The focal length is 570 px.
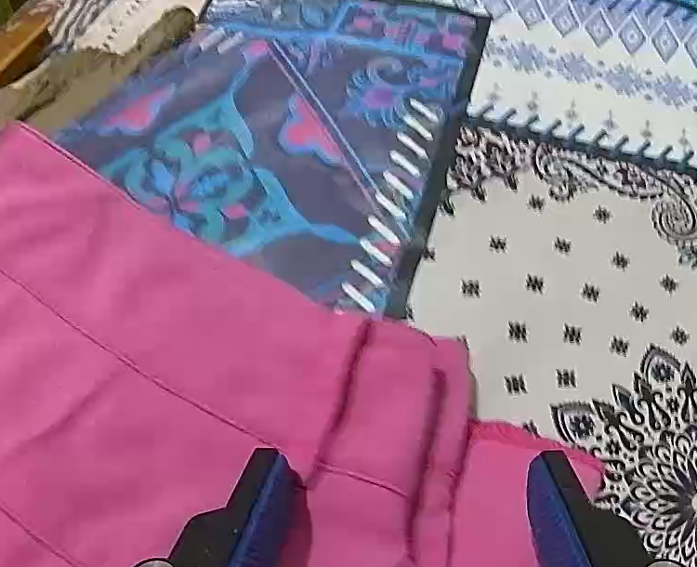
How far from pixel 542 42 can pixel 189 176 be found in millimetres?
180

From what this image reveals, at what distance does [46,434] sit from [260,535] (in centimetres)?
7.2

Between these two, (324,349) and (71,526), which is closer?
(71,526)

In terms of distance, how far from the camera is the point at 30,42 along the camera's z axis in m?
0.727

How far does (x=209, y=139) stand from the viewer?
250mm

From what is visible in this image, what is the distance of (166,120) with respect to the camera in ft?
0.856

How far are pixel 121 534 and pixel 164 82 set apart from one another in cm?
22.8

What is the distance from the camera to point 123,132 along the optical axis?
0.263 m

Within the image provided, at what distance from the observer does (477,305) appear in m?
0.194

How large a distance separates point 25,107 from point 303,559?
17.35 inches

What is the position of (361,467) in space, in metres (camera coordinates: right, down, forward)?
(0.002, 0.042, 0.127)

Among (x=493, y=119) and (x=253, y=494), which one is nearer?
(x=253, y=494)

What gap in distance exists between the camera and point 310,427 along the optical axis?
13.5 centimetres

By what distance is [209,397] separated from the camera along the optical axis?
5.61 inches

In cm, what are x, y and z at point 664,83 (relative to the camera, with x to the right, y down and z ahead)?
(15.0, -10.1, 23.7)

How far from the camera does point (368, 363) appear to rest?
14.8 centimetres

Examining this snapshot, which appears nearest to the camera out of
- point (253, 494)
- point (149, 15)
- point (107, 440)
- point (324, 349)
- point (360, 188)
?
point (253, 494)

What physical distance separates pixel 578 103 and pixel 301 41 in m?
0.136

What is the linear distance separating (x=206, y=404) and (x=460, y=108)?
0.560 ft

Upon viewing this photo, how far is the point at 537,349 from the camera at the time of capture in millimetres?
180

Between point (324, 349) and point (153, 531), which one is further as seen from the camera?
point (324, 349)

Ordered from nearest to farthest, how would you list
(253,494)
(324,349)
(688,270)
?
1. (253,494)
2. (324,349)
3. (688,270)

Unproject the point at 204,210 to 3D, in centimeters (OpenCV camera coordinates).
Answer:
(-5.9, -3.0, 23.1)
